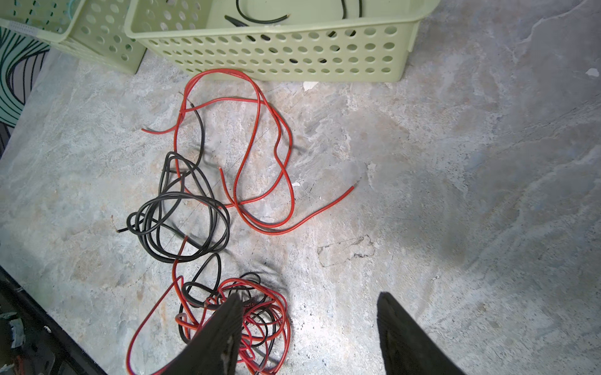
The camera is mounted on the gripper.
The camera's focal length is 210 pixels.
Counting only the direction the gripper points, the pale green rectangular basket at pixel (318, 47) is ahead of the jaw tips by 16.6cm.
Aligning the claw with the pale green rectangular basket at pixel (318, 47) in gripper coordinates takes 1.0cm to the right and 10.8cm up.
